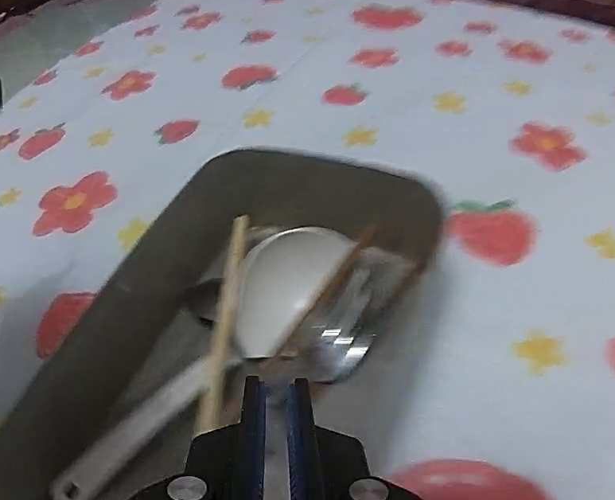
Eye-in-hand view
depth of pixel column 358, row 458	91 millimeters.
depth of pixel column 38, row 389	159 millimeters.
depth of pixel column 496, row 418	189 millimeters.
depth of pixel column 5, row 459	144 millimeters.
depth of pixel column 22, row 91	502 millimeters.
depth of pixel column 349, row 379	209 millimeters.
